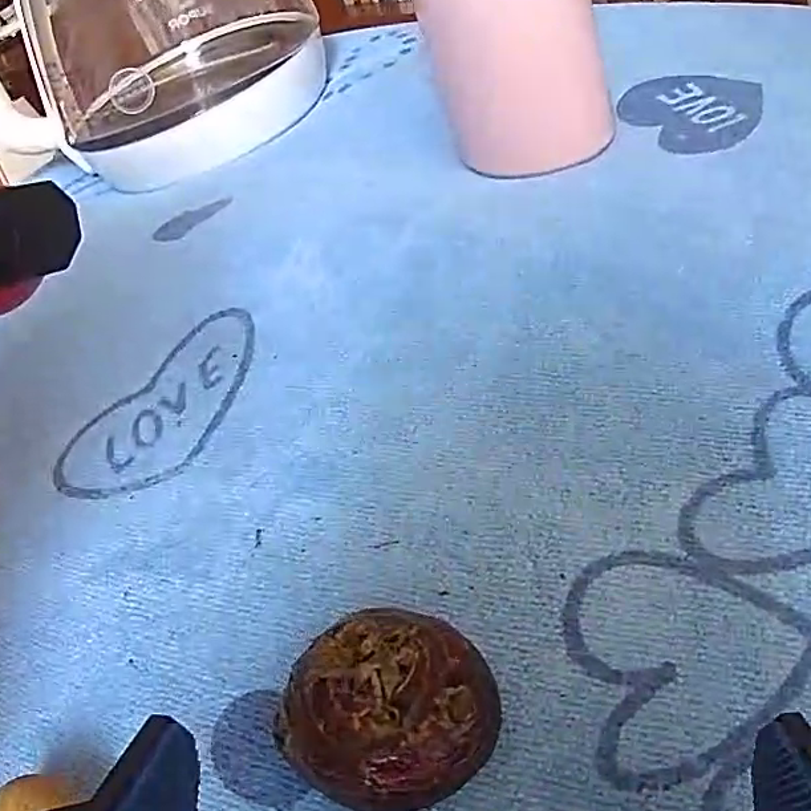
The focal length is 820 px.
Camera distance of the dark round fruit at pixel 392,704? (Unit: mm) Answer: 140
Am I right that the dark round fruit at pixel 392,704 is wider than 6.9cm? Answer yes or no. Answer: no
